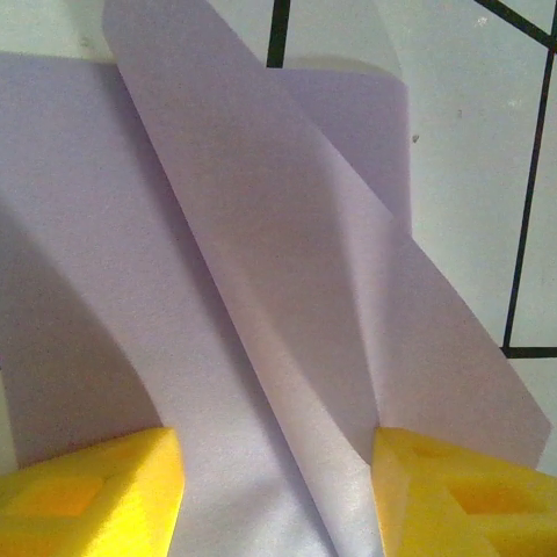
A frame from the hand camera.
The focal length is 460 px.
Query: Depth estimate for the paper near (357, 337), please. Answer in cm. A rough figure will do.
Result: 11 cm.
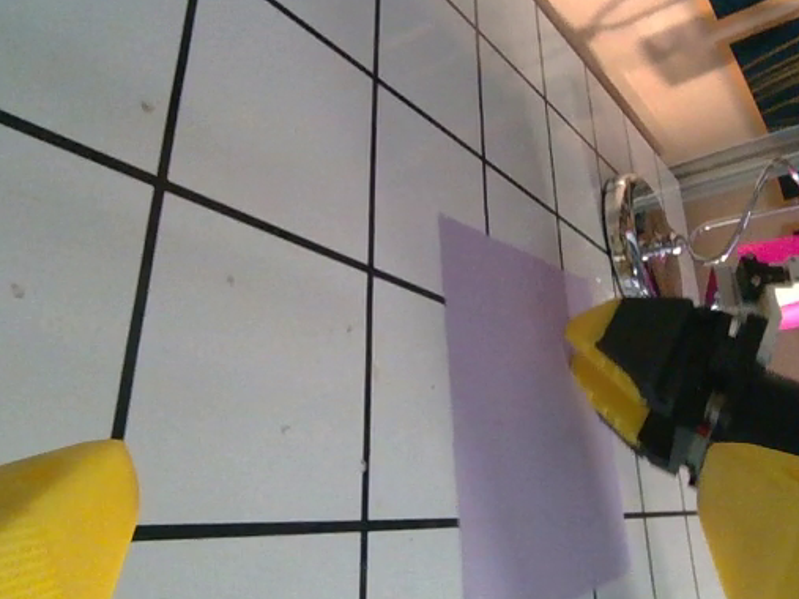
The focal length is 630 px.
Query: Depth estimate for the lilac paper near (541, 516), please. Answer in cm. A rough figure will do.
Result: 33 cm.
